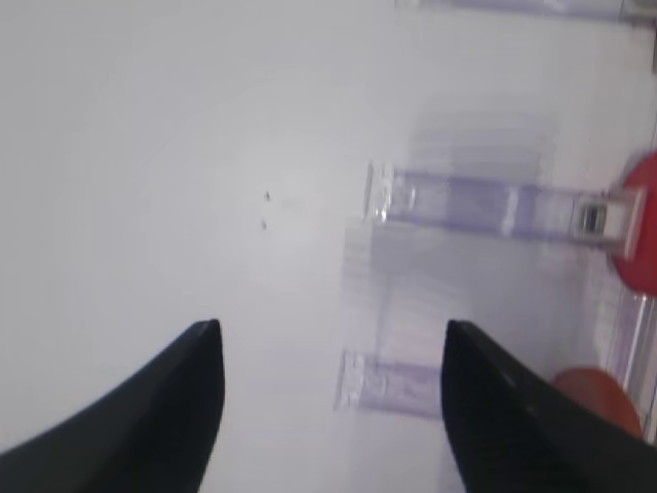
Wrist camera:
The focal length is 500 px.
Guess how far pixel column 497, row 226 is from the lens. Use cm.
31.1 cm or so.
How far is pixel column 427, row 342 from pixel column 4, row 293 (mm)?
The distance is about 285 mm.
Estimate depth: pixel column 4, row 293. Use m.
Looks like 0.344 m.
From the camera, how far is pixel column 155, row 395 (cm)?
It's about 8.3 cm away.
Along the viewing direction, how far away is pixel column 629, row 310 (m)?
It's about 0.308 m away.
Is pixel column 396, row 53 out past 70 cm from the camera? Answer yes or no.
No
